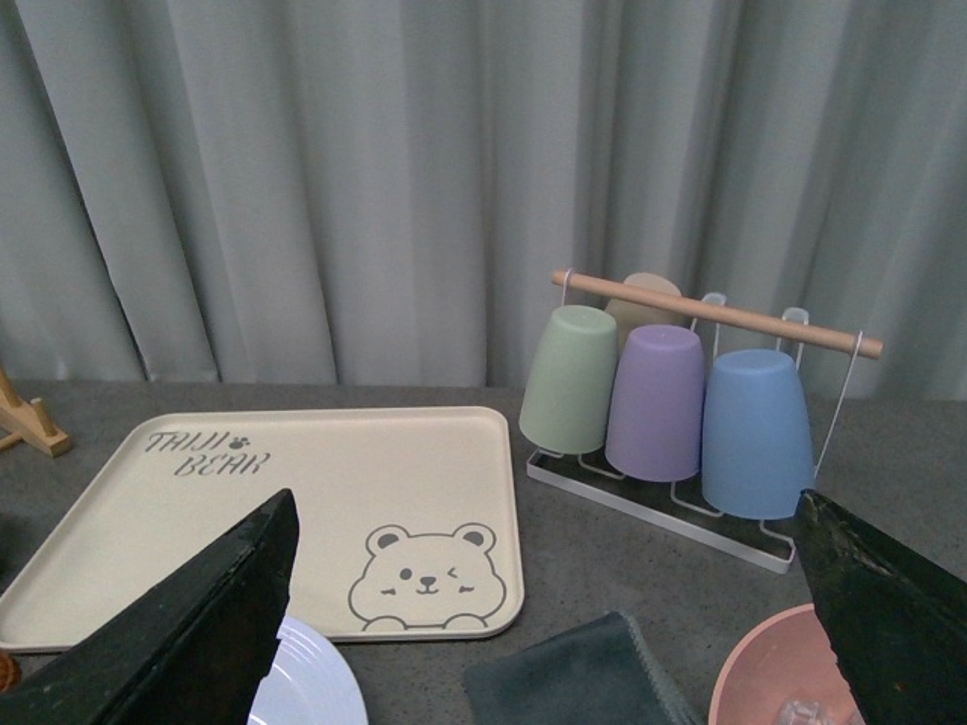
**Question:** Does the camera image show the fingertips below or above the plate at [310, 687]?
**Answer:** above

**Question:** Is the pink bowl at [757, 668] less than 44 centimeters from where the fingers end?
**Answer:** yes

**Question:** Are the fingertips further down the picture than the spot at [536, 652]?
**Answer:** no

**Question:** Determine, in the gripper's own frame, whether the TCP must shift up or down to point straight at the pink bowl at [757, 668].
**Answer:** down

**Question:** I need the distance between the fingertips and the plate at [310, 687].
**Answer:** 32.8 centimeters

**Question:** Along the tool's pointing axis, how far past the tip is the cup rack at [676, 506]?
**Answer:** 30.9 centimeters

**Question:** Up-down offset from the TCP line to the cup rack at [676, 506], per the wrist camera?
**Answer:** 28.8 centimeters down

